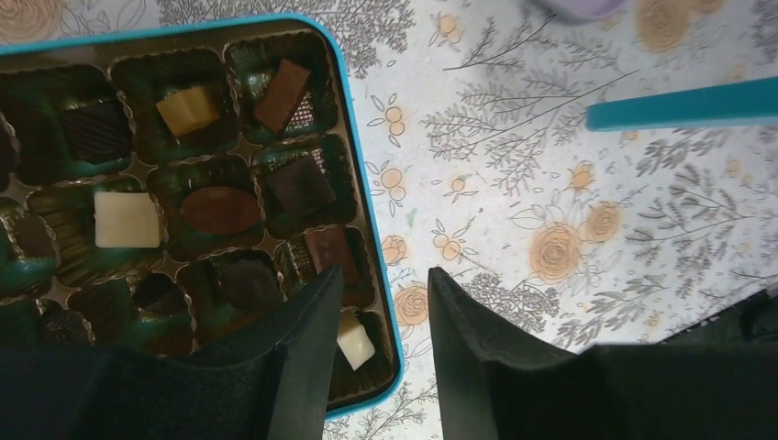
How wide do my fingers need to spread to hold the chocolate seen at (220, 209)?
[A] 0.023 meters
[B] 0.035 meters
A
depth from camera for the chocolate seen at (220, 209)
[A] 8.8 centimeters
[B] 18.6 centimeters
B
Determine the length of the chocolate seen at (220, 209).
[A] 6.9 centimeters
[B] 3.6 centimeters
B
